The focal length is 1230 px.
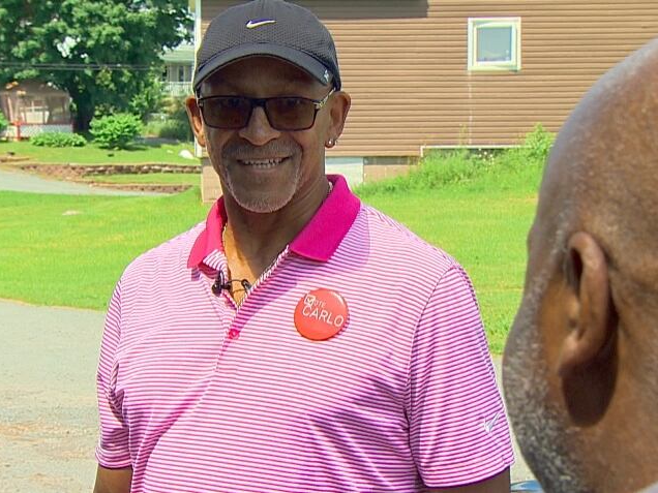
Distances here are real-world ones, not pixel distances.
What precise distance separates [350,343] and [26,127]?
5411cm

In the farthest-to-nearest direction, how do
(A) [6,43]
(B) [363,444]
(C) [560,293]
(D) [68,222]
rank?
(A) [6,43] > (D) [68,222] > (B) [363,444] > (C) [560,293]

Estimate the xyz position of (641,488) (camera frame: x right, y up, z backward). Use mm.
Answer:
(299, -232, -1184)

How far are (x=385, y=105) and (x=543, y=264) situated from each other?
24725 millimetres

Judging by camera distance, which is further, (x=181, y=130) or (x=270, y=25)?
(x=181, y=130)

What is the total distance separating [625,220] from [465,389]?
5.23 feet

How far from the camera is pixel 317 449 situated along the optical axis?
2678mm

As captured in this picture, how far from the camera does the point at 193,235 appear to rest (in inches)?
125

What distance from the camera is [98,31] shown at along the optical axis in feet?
174

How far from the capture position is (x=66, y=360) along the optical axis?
32.8 feet

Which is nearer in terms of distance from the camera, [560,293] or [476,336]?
[560,293]

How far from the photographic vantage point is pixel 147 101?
5794cm

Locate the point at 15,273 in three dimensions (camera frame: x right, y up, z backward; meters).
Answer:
(-4.07, -0.35, -15.88)

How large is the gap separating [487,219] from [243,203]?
15.3 metres

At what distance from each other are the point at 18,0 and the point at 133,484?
53.3 meters

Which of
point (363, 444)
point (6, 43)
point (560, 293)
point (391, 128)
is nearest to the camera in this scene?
point (560, 293)

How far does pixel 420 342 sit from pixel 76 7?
52.5 m

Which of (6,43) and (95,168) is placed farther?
(6,43)

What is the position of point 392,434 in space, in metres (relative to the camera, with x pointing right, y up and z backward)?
(0.14, -0.41, -2.71)

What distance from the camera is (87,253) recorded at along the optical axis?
17.5 m

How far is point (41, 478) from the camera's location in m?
6.82

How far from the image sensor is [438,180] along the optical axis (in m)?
23.8

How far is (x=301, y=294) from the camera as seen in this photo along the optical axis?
9.28 feet
